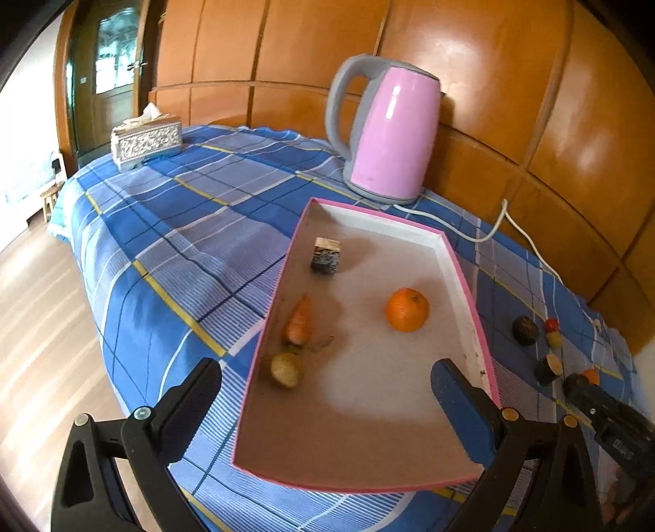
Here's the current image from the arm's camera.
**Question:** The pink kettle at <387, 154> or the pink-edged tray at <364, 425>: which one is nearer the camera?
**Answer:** Closer: the pink-edged tray

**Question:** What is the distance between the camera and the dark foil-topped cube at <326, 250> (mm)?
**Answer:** I'd estimate 232 mm.

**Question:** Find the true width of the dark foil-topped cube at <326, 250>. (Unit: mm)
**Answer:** Roughly 24 mm.

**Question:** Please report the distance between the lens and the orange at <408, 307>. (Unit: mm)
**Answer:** The orange at <408, 307> sits about 198 mm away.

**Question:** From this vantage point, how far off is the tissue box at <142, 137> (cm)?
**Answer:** Looks like 36.2 cm.

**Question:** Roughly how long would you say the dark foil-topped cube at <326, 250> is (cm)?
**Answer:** I'd put the dark foil-topped cube at <326, 250> at 3.4 cm.

